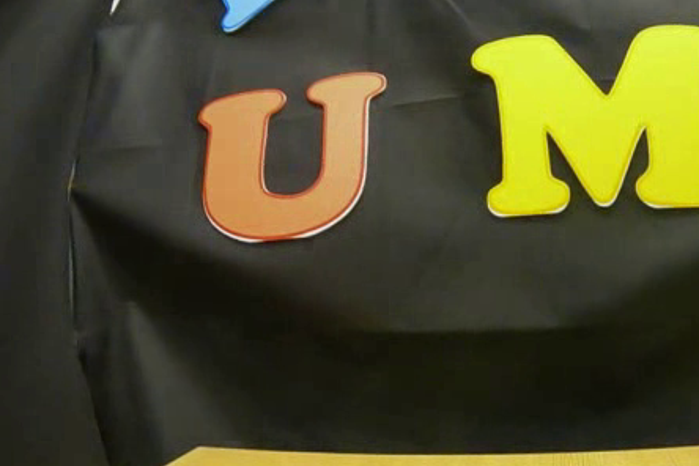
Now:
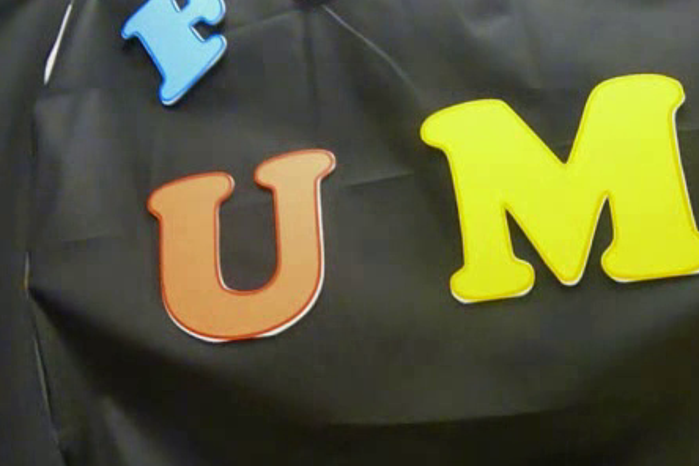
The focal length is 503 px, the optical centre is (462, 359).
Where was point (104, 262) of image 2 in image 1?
[149, 168]
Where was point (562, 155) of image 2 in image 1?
[605, 87]
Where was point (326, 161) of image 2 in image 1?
[377, 82]
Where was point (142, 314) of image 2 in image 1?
[180, 215]
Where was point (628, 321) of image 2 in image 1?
[659, 247]
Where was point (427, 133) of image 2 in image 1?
[477, 60]
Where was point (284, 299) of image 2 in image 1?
[322, 204]
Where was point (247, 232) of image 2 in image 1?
[294, 142]
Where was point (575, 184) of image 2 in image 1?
[615, 114]
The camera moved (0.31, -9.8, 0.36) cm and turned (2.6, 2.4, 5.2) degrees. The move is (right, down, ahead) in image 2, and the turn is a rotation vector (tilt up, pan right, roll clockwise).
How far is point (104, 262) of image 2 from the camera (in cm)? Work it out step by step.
In image 1: (149, 168)
Lens distortion: too large to triangulate
Depth by eye ~ 64.8 cm
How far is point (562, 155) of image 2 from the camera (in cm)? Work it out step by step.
In image 1: (605, 87)
Lens distortion: too large to triangulate
Depth by eye ~ 55.5 cm
